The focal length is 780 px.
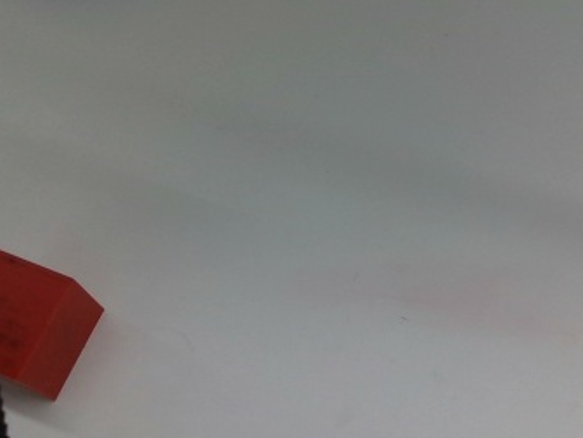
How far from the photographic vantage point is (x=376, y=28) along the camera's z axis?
469mm

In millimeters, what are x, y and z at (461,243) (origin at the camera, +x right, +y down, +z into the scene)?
(89, 13, 409)

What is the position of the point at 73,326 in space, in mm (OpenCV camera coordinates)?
(-104, 51, 376)

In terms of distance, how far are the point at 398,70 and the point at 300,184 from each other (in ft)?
0.306

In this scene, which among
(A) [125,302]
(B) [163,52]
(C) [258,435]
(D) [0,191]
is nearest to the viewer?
(C) [258,435]

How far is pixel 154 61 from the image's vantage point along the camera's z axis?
468 mm

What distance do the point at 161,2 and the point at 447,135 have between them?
0.197 metres

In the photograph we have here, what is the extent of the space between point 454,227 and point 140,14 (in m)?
0.233

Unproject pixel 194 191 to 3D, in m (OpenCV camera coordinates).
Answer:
(-0.054, -0.015, 0.432)

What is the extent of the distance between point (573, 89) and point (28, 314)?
0.314 meters

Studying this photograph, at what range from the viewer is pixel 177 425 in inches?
15.04

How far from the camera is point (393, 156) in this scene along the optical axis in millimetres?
433

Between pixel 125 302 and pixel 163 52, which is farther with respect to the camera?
pixel 163 52

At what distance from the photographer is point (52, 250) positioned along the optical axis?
42.3 centimetres

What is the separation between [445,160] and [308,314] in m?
0.115

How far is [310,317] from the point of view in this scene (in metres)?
0.399

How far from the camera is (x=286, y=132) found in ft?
1.454

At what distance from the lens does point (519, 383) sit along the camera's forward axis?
37.9cm

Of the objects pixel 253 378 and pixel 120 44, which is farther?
pixel 120 44

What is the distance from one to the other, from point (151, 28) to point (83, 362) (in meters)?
0.207

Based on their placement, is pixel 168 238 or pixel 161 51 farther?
pixel 161 51

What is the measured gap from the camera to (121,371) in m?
0.394

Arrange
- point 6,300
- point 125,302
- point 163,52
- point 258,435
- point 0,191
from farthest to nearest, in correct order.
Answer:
point 163,52 > point 0,191 > point 125,302 > point 258,435 > point 6,300
